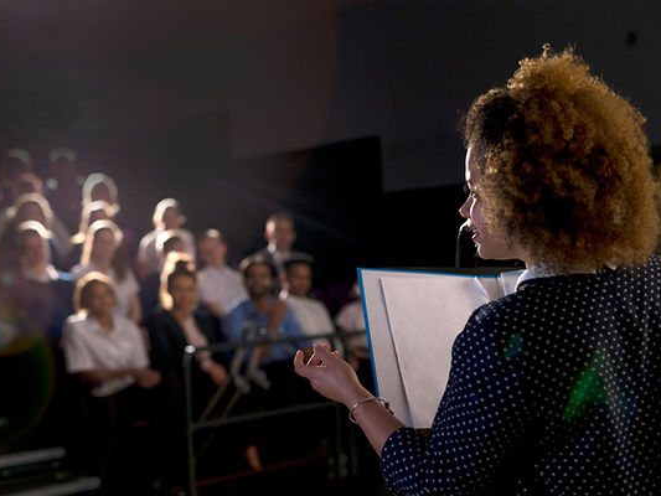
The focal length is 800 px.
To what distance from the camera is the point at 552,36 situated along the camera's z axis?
3.40 metres

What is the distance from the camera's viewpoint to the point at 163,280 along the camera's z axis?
4240mm

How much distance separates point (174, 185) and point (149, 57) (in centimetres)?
127

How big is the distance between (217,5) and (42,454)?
14.4 ft

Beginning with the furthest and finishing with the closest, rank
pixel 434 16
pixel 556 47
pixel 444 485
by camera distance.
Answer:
pixel 434 16, pixel 556 47, pixel 444 485

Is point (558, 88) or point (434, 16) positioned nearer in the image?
point (558, 88)

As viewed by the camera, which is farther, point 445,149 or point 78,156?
point 78,156

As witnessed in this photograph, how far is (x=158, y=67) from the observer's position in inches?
310

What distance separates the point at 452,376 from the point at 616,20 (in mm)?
3511

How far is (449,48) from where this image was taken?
4.62 metres

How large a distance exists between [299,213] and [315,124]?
0.82m

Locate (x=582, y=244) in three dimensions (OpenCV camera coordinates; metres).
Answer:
(0.31, 0.00, 1.00)

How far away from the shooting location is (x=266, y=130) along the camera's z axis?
737cm

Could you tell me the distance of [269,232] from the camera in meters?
5.05

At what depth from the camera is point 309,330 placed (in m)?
4.55

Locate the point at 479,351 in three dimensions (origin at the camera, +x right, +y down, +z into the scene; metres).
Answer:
(0.19, 0.13, 1.00)

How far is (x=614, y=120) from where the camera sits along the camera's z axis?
1.06 m

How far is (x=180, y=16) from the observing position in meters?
7.31

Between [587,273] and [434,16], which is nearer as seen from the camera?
[587,273]

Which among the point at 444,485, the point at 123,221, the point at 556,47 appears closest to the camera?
the point at 444,485

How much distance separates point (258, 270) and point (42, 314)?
117cm

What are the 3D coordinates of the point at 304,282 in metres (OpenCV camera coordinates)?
(-0.15, 0.20, 4.71)

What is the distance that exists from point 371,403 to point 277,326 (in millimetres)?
3292
